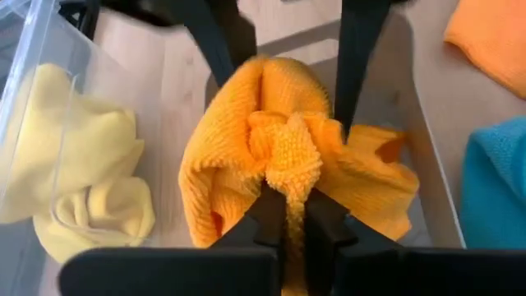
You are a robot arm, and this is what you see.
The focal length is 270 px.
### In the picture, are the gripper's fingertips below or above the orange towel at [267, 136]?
The gripper's fingertips appear below the orange towel at [267, 136] in the picture.

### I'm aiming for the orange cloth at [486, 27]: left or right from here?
Looks like right.

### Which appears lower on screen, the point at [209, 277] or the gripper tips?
The point at [209, 277] is lower in the picture.

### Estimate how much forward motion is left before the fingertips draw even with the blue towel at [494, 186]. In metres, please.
0.040 metres ahead.

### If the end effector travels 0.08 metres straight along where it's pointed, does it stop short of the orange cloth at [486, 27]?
yep

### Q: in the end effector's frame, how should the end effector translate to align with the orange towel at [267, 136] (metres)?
Roughly 0.009 metres to the left and 0.024 metres up.

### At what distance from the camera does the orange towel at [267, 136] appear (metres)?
About 0.110 metres.

